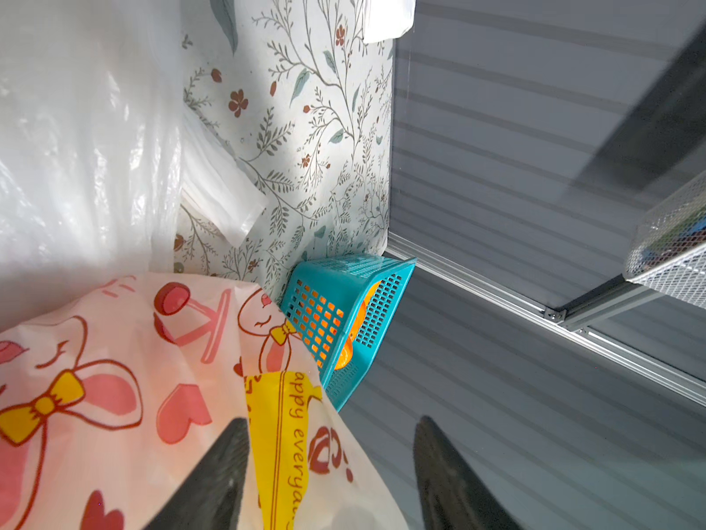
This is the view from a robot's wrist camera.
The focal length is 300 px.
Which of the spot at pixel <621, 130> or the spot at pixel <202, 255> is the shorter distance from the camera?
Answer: spot at pixel <202, 255>
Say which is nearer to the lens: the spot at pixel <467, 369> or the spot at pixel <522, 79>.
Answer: spot at pixel <522, 79>
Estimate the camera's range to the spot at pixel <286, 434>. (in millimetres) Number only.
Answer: 157
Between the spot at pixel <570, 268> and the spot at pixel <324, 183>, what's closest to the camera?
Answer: spot at pixel <324, 183>
